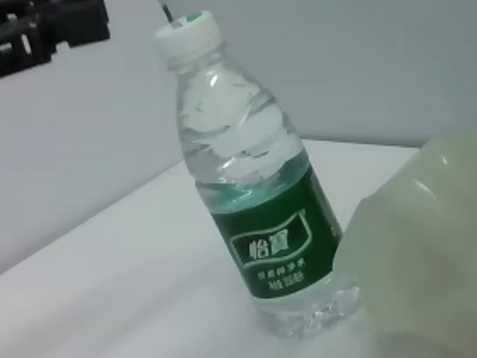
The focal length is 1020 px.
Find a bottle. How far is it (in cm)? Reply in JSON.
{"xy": [243, 151], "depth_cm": 51.6}
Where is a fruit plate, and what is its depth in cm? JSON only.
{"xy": [418, 233], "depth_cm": 53.5}
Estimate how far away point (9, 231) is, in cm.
86.3
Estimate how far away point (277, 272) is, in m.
0.536
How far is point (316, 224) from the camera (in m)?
0.541
